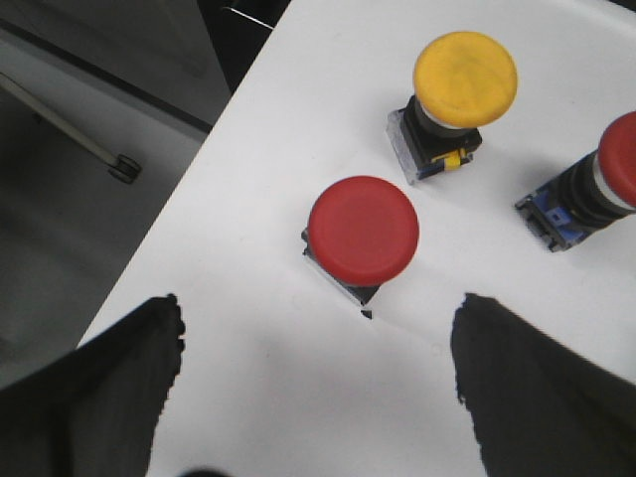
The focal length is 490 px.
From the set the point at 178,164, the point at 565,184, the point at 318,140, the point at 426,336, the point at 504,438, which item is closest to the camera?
the point at 504,438

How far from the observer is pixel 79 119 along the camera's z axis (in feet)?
3.466

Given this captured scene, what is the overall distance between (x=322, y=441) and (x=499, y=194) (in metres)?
0.145

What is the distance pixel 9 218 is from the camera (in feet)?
3.299

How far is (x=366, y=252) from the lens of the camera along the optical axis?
16.3cm

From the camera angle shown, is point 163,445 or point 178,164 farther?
point 178,164

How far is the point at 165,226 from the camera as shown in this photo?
0.242 metres

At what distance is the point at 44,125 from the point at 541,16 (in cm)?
106.1

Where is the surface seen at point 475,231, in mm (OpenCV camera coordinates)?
(77, 7, 242)

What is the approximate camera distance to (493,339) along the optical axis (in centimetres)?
10.0

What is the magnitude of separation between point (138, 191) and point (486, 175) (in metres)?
0.895

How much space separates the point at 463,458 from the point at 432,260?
8.8cm

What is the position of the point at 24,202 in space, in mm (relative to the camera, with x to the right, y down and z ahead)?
(-607, -30, 1013)

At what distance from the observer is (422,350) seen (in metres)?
0.227

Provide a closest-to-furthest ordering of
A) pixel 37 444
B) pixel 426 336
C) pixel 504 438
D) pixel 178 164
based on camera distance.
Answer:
pixel 37 444, pixel 504 438, pixel 426 336, pixel 178 164

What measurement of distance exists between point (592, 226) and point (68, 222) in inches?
39.80

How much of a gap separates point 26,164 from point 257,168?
980 mm

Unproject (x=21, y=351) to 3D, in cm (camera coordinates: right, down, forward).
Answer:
(-57.0, 25.8, 94.1)

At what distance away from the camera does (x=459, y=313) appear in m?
0.117

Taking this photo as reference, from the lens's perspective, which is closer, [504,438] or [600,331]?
[504,438]

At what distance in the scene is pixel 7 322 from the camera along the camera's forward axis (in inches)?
37.60

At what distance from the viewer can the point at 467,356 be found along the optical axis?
0.112m
